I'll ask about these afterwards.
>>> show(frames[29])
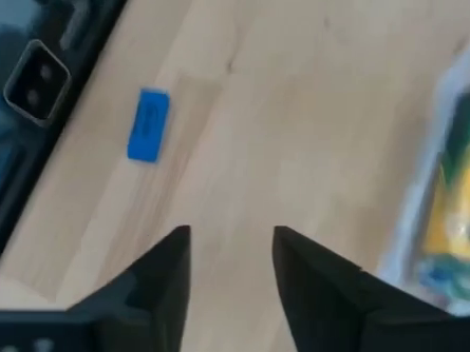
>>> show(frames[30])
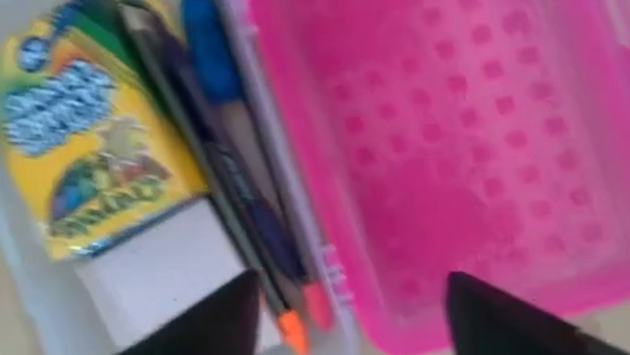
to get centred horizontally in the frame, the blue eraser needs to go right.
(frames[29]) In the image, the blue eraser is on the left.
